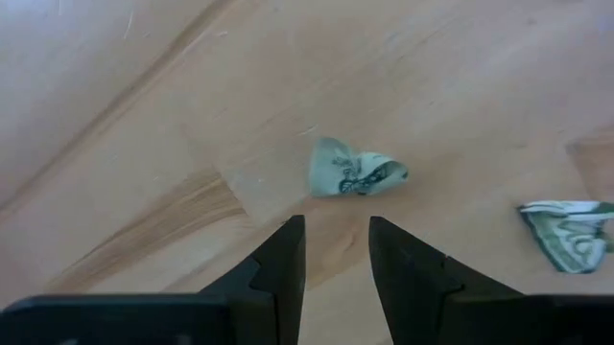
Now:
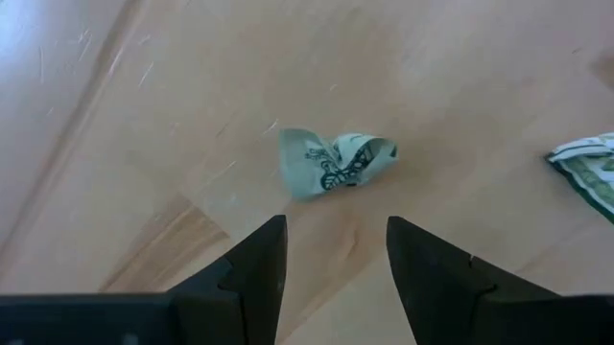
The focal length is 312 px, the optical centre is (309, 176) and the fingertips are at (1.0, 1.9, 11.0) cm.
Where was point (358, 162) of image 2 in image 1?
[374, 176]
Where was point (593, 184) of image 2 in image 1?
[548, 236]
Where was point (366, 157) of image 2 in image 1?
[381, 174]
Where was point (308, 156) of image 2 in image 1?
[334, 162]
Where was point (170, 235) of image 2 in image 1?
[193, 200]
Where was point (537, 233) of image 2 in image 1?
[499, 267]
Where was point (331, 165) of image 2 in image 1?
[351, 173]
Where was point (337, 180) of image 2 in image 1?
[352, 187]
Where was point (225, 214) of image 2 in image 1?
[249, 193]
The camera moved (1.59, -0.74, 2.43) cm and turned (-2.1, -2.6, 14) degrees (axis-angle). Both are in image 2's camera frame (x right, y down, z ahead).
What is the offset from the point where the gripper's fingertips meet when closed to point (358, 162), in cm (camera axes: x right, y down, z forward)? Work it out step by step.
In image 1: (374, 176)
Lens distortion: small
With the camera's turn undone = (374, 176) rotated by (2.1, 2.6, -14) degrees = (386, 147)
Disparity in x = 386 - 358 = 28 px
Pixels from centre = 386 - 309 = 77 px
Depth = (focal length * move right - pixels from centre * move ahead) / disparity = (312 * 1.59 - 77 * 2.43) / 28 = (496.08 - 187.11) / 28 = 308.97 / 28 = 11.0 cm
Right of the camera = (x - centre x) * depth / focal length = (358 - 309) * 11.0 / 312 = 1.7 cm
Down from the camera = (y - centre y) * depth / focal length = (162 - 176) * 11.0 / 312 = -0.5 cm
From the fingertips = (right, down, depth) - fingertips = (1.7, -0.5, 11.0) - (1.0, 1.9, 11.0) = (0.7, -2.4, 0.0) cm
Would the fingertips close on that exact spot? no
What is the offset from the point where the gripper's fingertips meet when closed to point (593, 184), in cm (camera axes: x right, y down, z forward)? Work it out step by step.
In image 1: (548, 236)
Lens distortion: small
With the camera's turn undone = (548, 236) rotated by (2.1, 2.6, -14) degrees = (577, 163)
Disparity in y = 163 - 184 = -21 px
Pixels from centre = 163 - 176 = -13 px
Depth = (focal length * move down - pixels from centre * move ahead) / disparity = (312 * (-0.74) - (-13) * 2.43) / (-21) = (-230.88 - (-31.59)) / (-21) = -199.29 / (-21) = 9.5 cm
Right of the camera ≈ 8.8 cm
Down from the camera ≈ 0.3 cm
From the fingertips = (right, down, depth) - fingertips = (8.8, 0.3, 9.5) - (1.0, 1.9, 11.0) = (7.8, -1.6, -1.5) cm
Would the fingertips close on that exact spot? no
